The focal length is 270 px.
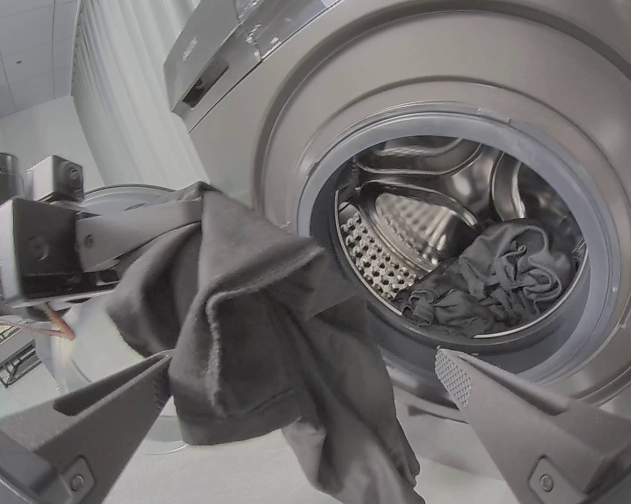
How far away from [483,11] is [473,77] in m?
0.043

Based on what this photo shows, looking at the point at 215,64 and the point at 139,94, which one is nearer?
the point at 215,64

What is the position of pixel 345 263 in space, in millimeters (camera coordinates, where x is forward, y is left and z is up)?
(397, -45, -17)

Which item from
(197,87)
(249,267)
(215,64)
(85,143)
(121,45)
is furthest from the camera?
(85,143)

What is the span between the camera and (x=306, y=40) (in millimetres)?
173

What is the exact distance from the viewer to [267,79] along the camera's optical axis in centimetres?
21.8

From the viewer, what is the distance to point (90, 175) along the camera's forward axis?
2.924 metres

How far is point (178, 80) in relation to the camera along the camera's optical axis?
29.2 cm

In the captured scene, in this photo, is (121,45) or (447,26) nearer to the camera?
(447,26)

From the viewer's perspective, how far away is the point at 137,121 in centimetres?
153.6

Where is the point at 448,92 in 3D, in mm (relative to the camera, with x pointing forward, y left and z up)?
(151, -92, 106)

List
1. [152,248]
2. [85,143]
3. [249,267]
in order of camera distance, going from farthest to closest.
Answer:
[85,143] → [152,248] → [249,267]

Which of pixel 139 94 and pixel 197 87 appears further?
pixel 139 94

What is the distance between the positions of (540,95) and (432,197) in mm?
386

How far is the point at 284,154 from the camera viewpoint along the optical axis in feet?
0.908

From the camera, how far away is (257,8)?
6.61 inches

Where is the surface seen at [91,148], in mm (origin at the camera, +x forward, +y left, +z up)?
(2877, 3207, 1391)

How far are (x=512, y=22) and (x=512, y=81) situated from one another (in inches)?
1.43

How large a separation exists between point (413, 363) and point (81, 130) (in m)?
4.695

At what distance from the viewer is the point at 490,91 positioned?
13.4 cm

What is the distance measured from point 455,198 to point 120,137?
2.648 meters

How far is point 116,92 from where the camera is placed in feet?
5.162

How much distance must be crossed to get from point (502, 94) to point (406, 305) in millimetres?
323
